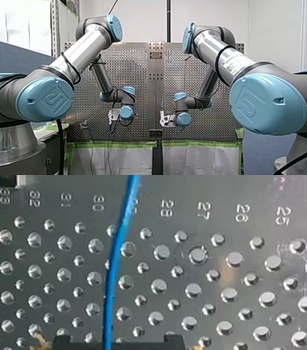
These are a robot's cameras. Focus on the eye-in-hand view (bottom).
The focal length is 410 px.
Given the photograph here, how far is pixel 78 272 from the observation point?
0.250 m

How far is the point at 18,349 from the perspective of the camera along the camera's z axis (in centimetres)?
26.8

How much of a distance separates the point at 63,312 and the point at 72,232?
51 millimetres

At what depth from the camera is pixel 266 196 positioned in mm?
224

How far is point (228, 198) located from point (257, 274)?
0.044 metres

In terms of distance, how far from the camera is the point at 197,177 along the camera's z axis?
0.749 feet

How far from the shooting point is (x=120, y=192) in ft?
0.777

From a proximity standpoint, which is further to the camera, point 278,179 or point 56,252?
point 56,252

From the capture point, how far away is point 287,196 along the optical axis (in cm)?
22.3

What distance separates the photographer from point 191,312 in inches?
9.53

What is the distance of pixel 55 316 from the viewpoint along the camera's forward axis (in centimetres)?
25.8

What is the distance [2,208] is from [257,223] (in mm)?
150

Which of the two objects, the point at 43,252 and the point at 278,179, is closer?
the point at 278,179

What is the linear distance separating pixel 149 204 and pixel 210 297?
0.063 m

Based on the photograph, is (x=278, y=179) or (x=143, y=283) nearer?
(x=278, y=179)

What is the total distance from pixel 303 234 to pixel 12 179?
0.537ft

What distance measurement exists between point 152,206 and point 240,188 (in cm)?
4.8

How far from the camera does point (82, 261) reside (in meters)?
0.250

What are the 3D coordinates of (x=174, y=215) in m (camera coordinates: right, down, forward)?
(0.011, -0.026, 0.234)

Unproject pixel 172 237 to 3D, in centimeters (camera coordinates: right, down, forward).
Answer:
(1.1, -1.4, 23.6)

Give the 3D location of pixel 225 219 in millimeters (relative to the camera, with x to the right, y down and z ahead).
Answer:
(38, -23, 230)
